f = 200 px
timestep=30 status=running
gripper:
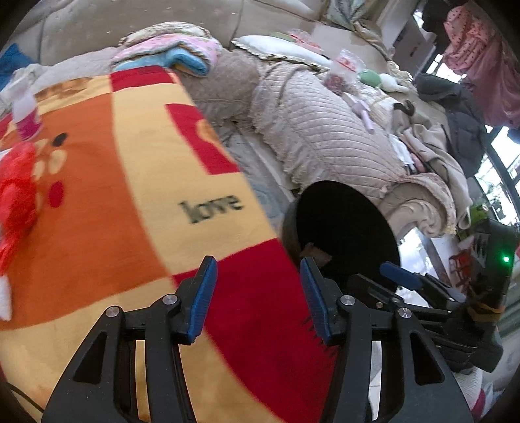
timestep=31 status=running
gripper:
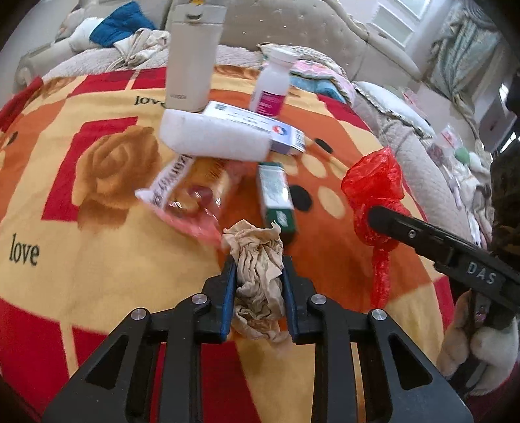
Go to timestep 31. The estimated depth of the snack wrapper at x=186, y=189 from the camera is 0.13 m.
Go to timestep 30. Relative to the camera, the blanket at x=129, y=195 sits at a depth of 0.16 m.
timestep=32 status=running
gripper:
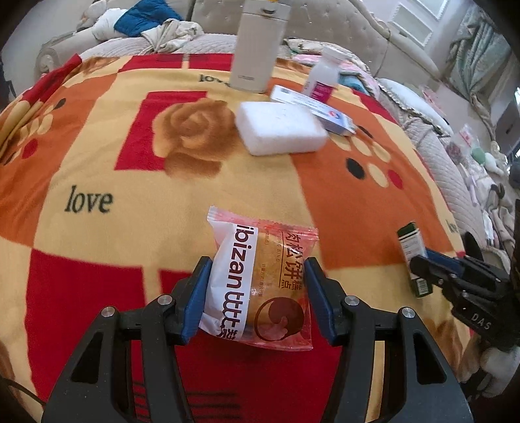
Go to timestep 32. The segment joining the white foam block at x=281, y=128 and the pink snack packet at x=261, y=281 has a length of 0.14 m.
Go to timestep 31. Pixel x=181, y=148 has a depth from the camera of 0.13 m.
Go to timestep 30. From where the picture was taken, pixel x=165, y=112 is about 0.24 m away.
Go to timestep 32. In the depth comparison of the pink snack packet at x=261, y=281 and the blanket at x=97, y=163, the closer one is the pink snack packet.
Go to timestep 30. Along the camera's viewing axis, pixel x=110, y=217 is 0.14 m out.
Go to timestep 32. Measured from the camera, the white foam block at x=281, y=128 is 0.18 m away.
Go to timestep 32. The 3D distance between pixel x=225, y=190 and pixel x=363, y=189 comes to 0.15 m.
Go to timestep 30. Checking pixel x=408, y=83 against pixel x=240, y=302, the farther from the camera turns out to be pixel x=408, y=83.
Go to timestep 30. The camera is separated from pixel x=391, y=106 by 0.79 m.
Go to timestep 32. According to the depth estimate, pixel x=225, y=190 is 0.16 m from the camera.
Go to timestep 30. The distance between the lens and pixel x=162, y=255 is 0.14 m.
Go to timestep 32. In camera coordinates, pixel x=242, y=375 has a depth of 0.09 m.
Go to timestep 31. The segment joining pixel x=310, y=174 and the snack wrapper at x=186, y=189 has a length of 0.15 m.
